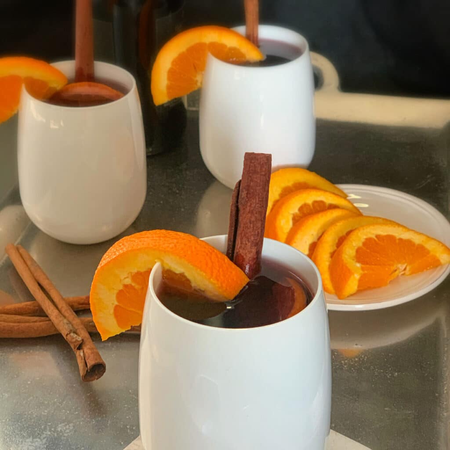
<question>Which one is more distant from the lens: the cinnamon stick in wine at column 250, row 213 or the cinnamon stick at column 59, row 314? Answer in a sentence.</question>
<answer>Out of the cinnamon stick in wine at column 250, row 213 and the cinnamon stick at column 59, row 314, the one further from the camera is the cinnamon stick.</answer>
<question>Which lies at a shorter distance from the camera: the orange slice at column 138, row 266 or the white ceramic mug at column 82, row 162? Answer in a sentence.</question>
<answer>Of the white ceramic mug at column 82, row 162 and the orange slice at column 138, row 266, the one nearer the lens is the orange slice.</answer>
<question>What's the distance from my viewpoint to the mug rim at column 252, row 329? [cm] A rough figure will do. Answer in a sentence.</question>
<answer>By my estimate, the mug rim at column 252, row 329 is 38 cm from the camera.</answer>
<question>distance camera the loose cinnamon stick at column 87, row 346
[cm] A rough figure will do. Answer in a sentence.</question>
<answer>The loose cinnamon stick at column 87, row 346 is at a depth of 52 cm.</answer>
<question>How far do you reckon the loose cinnamon stick at column 87, row 346 is from the cinnamon stick in wine at column 250, row 213? [cm] A rough figure will do. Answer in a sentence.</question>
<answer>From the loose cinnamon stick at column 87, row 346 to the cinnamon stick in wine at column 250, row 213 it is 14 cm.</answer>
<question>What is the distance between the camera and point column 313, row 310? [cm] A rough figure will do. Answer in a sentence.</question>
<answer>The z-distance from the camera to point column 313, row 310 is 39 cm.</answer>
<question>What distance separates point column 383, row 2 from the camera? [cm] A rough figure will do. Answer in a sentence.</question>
<answer>The camera's distance to point column 383, row 2 comes out to 76 cm.</answer>
<question>Estimate the distance from the camera to point column 297, row 276. [cm] A rough figure will do. Answer in a sentence.</question>
<answer>In camera coordinates, point column 297, row 276 has a depth of 42 cm.</answer>
